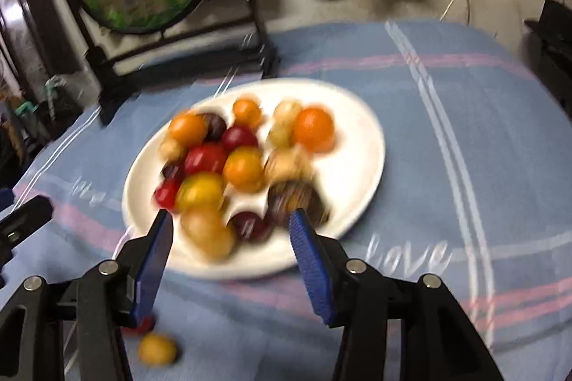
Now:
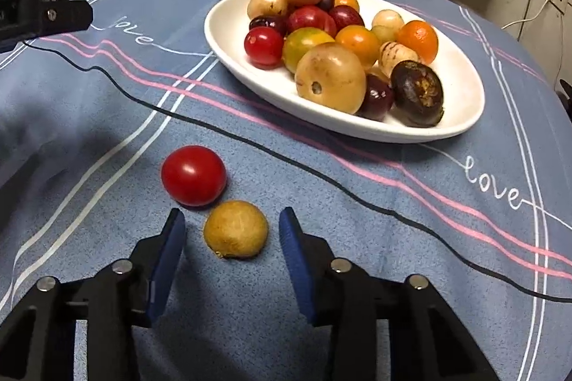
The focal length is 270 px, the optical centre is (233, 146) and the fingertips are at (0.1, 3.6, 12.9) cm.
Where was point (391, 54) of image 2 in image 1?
[269, 173]
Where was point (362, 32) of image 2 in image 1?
[245, 155]
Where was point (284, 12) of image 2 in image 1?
[182, 155]
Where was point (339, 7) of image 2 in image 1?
[230, 129]
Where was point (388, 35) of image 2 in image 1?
[282, 136]
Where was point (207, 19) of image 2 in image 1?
[125, 183]
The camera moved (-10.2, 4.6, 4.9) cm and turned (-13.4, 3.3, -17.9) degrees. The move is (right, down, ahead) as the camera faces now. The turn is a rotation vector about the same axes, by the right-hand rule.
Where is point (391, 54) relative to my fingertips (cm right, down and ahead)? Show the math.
In image 1: (269, 173)
Lens distortion: too large to triangulate
Estimated depth ≈ 16.9 cm
Right of the camera ≈ 11.9 cm
Down from the camera ≈ -7.0 cm
From the fingertips = (right, down, depth) - fingertips = (11.9, -7.0, 16.9) - (0.1, 3.6, 12.9) = (11.8, -10.6, 4.0) cm
Between the fingers? no
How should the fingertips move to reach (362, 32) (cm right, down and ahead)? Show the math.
In image 1: (245, 155)
Lens distortion: too large to triangulate
Estimated depth ≈ 17.7 cm
Right of the camera ≈ 10.0 cm
Down from the camera ≈ -8.8 cm
From the fingertips = (right, down, depth) - fingertips = (10.0, -8.8, 17.7) - (0.1, 3.6, 12.9) = (9.9, -12.4, 4.8) cm
Between the fingers? no
